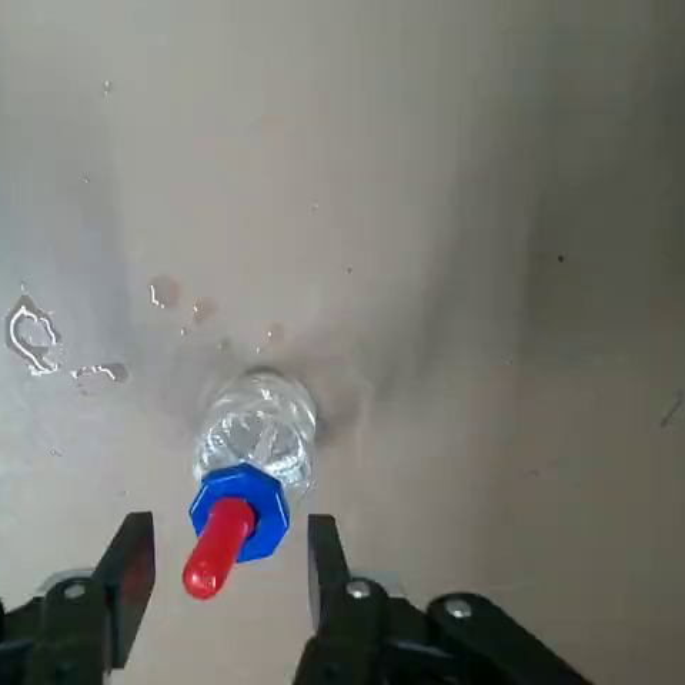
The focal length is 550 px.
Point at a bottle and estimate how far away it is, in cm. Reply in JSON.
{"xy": [256, 438], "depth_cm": 22.8}
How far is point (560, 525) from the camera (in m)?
0.297
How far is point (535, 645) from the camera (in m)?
0.090
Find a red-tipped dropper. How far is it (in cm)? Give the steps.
Pixel: (227, 528)
Opposite edges: (198, 538), (236, 557)
Size in the image = √((236 − 198)² + (557 − 538)²) = 42 px
True size ≈ 1.3 cm
Distance from the camera = focal length × true size / size in the image = 550 × 1.3 / 42 = 17.0 cm
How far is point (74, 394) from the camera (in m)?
0.310
